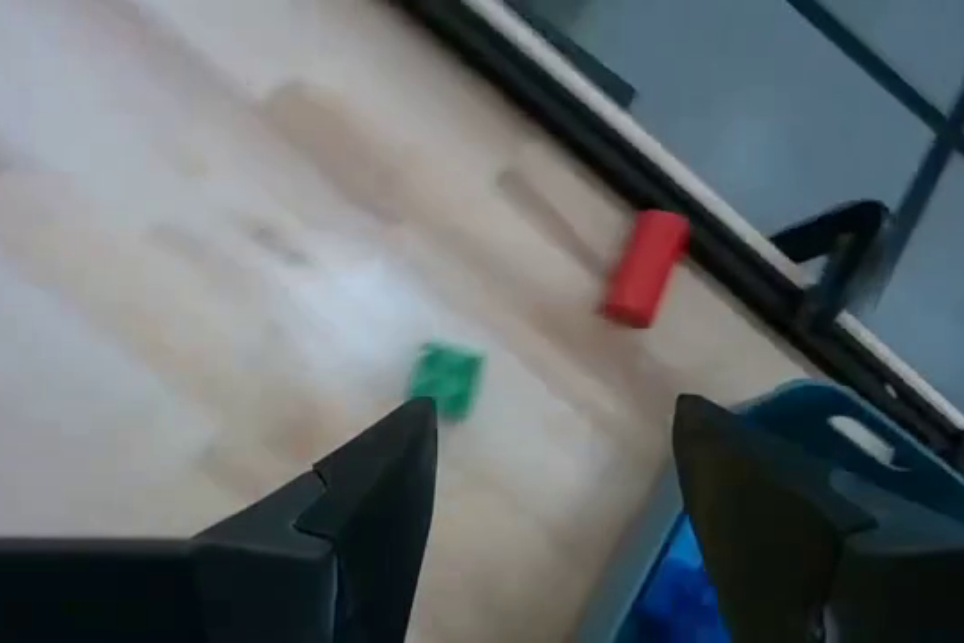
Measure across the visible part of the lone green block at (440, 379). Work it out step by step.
Real size ≈ 3.3 cm
Endpoints: (413, 370), (478, 392)
Size in the image = √((478 − 413)² + (392 − 370)²) = 69 px
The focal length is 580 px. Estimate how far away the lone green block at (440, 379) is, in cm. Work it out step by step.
Distance from the camera = focal length × real size ÷ size in the image = 580 × 3.3 ÷ 69 = 27.7 cm
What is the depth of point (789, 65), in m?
1.47
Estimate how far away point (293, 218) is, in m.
0.29
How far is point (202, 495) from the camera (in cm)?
26.3
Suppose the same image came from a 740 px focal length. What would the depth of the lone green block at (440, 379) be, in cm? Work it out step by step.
Distance from the camera = focal length × real size ÷ size in the image = 740 × 3.3 ÷ 69 = 35.4 cm
